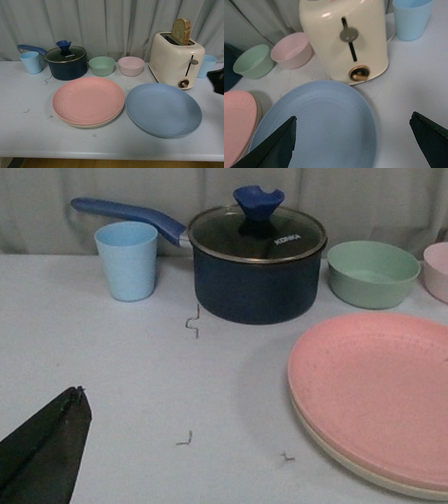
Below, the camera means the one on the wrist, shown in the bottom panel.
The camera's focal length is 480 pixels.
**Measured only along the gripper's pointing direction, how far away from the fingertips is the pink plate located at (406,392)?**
27.5 cm

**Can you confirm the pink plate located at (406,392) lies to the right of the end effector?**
yes

